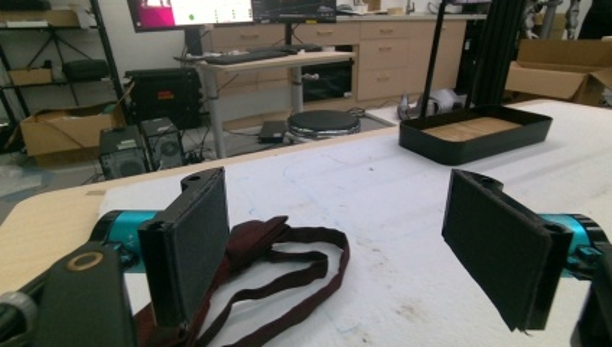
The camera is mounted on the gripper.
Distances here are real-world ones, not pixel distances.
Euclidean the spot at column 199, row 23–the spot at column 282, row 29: 3.5 ft.
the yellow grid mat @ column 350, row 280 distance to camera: Not in view.
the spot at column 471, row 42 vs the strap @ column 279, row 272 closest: The strap @ column 279, row 272.
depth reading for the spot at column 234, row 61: 4.4 ft.
